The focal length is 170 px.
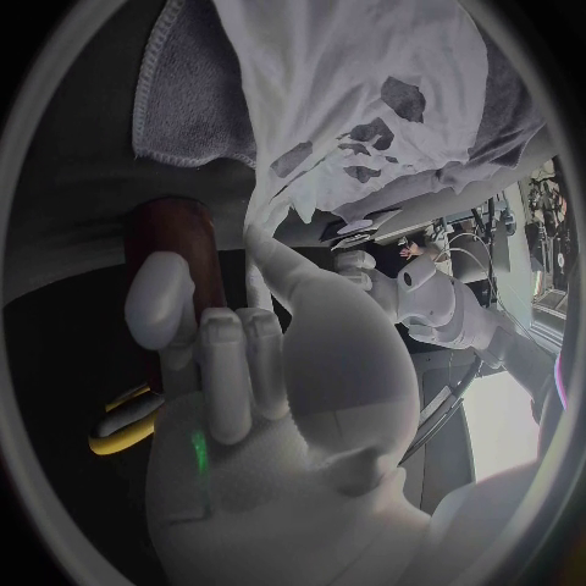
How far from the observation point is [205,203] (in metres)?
0.12

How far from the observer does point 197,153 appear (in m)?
0.06

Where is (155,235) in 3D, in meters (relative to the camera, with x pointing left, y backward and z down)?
(0.091, -0.088, -0.031)

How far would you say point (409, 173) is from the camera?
5.55 inches

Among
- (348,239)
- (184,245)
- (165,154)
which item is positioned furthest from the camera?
(348,239)

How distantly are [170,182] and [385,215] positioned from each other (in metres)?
0.38

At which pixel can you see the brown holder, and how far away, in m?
(181, 225), 0.101 m

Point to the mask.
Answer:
[354,111]

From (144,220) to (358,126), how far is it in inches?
6.05

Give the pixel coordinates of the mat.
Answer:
(195, 111)

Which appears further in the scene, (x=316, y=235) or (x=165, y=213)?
(x=316, y=235)

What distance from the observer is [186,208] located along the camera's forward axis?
4.18 inches

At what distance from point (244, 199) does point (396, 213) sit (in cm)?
32.8

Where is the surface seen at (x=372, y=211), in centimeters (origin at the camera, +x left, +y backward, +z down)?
(-16.0, -27.4, -12.2)

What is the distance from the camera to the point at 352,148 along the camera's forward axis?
0.10m

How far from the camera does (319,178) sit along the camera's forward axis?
13.6 centimetres

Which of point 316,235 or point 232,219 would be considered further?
point 316,235

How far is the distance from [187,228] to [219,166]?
4.3 centimetres

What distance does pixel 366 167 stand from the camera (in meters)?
0.13

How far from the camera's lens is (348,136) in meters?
0.09

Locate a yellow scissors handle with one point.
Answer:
(117, 430)
